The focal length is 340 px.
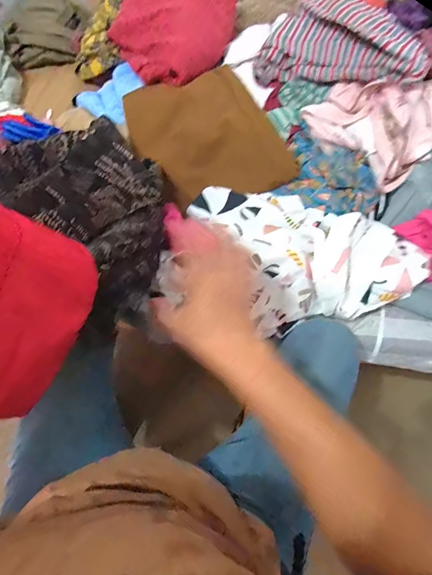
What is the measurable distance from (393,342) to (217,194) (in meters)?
0.414

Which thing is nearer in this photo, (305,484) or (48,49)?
(305,484)

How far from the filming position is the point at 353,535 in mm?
267

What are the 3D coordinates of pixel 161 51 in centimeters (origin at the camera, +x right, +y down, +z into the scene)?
(-11.1, -47.8, 66.1)

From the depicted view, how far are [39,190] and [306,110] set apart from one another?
475 mm

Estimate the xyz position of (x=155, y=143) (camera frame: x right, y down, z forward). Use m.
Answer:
(-0.121, -0.286, 0.657)

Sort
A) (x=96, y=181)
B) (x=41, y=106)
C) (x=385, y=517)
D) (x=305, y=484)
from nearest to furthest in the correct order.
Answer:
(x=385, y=517) → (x=305, y=484) → (x=96, y=181) → (x=41, y=106)

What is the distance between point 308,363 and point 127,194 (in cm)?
38.8

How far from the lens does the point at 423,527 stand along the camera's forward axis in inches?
9.86

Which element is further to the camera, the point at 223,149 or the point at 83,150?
the point at 223,149

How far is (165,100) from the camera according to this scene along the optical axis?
0.644m

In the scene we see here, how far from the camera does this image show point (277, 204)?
57.6 centimetres

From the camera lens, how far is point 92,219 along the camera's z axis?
1.695 ft

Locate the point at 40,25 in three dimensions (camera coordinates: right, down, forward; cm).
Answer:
(-46.0, -69.0, 85.3)

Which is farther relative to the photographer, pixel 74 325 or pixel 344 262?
pixel 344 262

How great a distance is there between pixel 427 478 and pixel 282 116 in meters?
0.902

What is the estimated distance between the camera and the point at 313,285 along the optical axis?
0.566m

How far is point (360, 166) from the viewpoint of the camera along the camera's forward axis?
57.3 centimetres

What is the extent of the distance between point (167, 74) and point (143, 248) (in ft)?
1.212

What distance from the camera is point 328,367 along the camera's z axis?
491 millimetres

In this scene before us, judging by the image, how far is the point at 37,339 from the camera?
13.85 inches

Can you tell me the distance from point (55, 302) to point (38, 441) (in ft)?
0.774

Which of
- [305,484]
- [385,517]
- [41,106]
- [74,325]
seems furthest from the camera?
[41,106]
